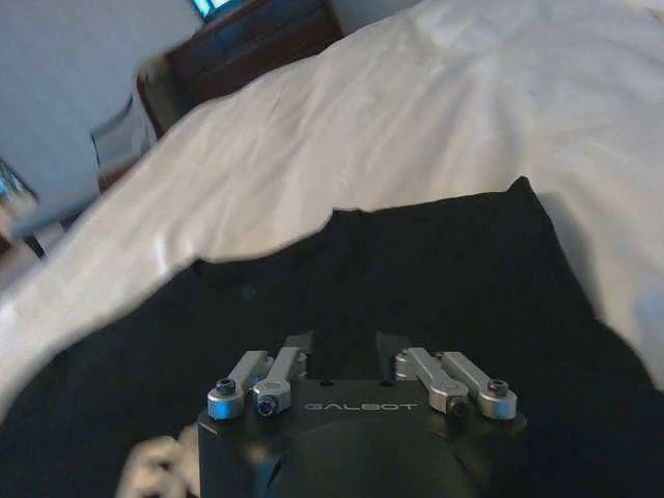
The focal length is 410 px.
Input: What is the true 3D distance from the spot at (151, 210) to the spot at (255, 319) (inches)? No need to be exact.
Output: 20 inches
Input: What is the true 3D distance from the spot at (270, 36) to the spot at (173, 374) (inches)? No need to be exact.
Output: 111 inches
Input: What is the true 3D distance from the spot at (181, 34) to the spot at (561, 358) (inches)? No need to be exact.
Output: 143 inches
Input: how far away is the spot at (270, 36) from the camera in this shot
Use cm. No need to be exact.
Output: 269 centimeters
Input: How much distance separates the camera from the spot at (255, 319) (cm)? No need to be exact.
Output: 35 centimeters
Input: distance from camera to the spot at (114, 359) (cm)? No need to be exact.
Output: 39 centimeters
